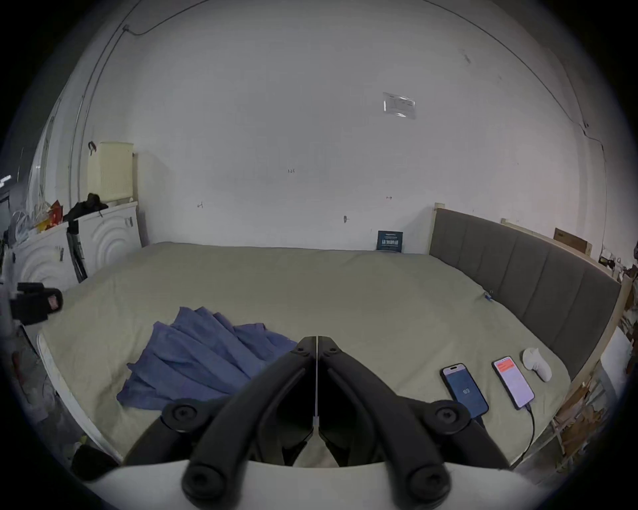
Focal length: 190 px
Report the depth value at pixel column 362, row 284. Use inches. Roughly 27.9 inches.
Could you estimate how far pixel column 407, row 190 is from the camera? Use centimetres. Roughly 108.2 centimetres.
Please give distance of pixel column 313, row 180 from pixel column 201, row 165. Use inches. Roughly 30.1 inches.
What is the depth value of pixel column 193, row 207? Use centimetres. Roughly 109.7 centimetres.
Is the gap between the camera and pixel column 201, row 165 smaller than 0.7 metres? No.
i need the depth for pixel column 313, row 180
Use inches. Roughly 42.1 inches.
